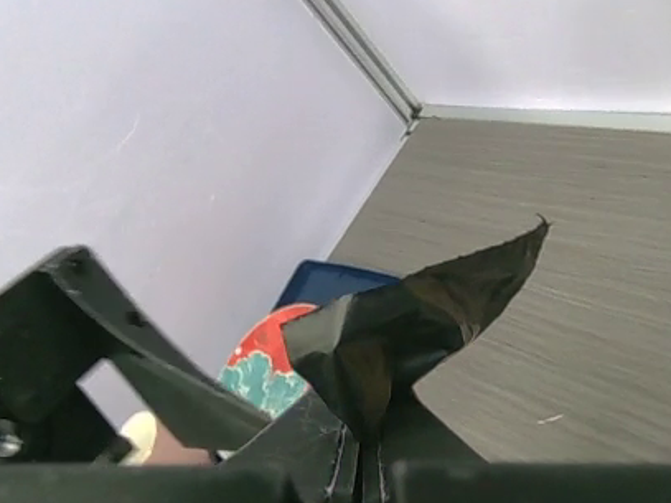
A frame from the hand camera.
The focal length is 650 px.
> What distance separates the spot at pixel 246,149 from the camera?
88.7 centimetres
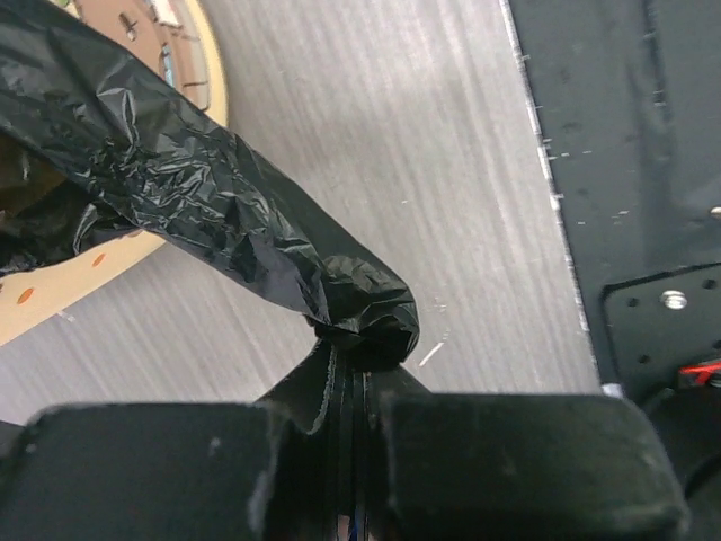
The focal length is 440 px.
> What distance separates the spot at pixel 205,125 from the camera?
10.8 centimetres
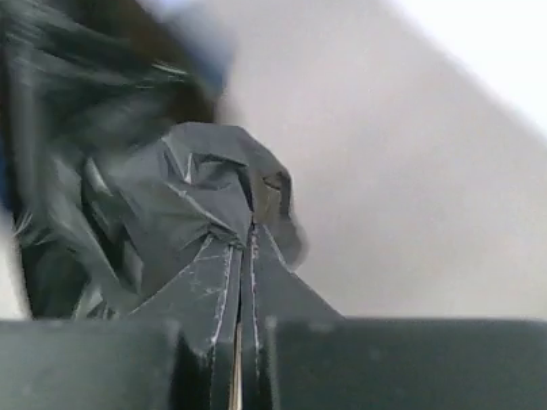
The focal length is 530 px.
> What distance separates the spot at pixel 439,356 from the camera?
3.4 centimetres
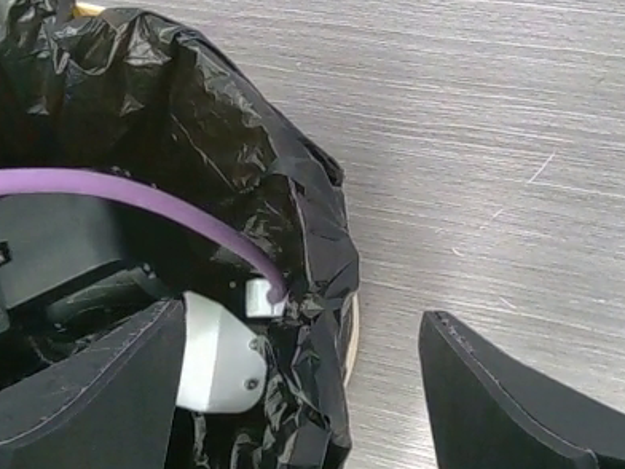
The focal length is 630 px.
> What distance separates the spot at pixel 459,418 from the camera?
10.9 centimetres
